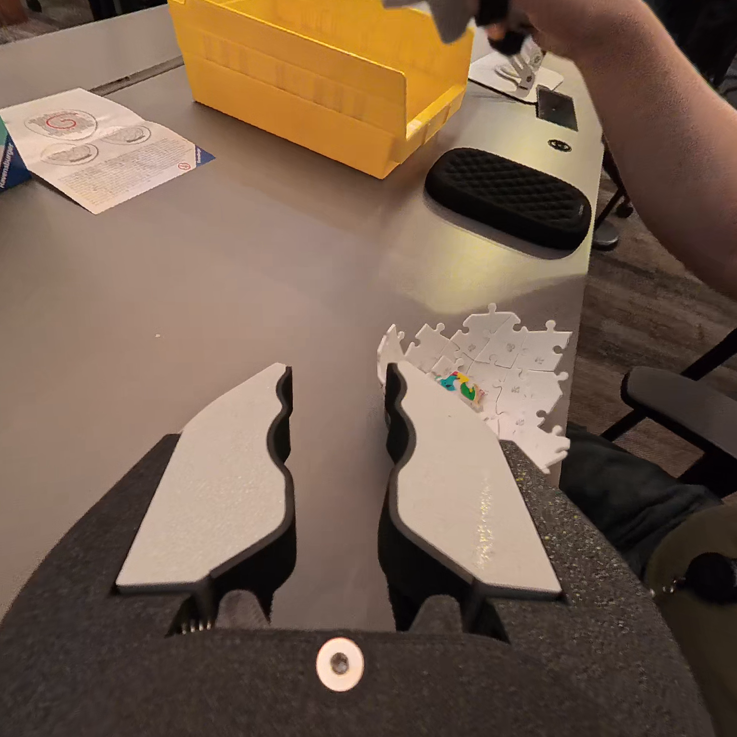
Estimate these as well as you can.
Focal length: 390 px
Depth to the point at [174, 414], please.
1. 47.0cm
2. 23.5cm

2

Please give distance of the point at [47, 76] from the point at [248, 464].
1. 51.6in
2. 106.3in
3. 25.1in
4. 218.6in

3

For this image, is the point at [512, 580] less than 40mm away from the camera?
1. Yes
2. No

2

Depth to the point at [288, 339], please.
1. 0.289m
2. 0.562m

1

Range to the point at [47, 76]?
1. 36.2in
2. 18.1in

2

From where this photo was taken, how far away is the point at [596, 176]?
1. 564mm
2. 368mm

1

